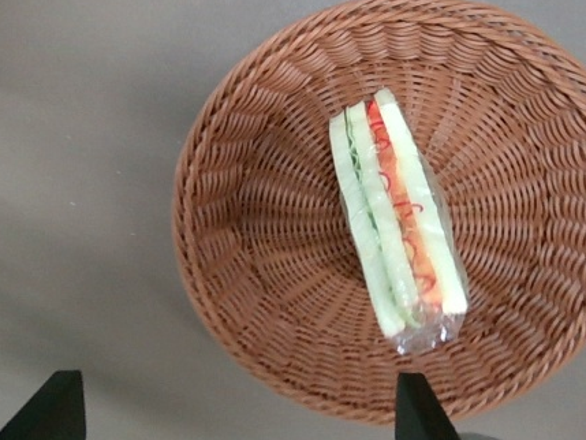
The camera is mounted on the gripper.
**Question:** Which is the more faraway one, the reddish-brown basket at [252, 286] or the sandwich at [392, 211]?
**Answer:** reddish-brown basket

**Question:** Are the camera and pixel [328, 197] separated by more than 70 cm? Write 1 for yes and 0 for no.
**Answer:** 0

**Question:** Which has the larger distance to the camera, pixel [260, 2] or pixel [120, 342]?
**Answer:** pixel [120, 342]

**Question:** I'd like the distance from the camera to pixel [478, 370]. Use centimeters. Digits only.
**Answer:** 38.8

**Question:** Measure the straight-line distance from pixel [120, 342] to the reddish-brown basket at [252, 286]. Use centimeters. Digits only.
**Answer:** 13.7

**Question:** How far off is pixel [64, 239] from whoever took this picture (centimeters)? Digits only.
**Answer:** 42.9

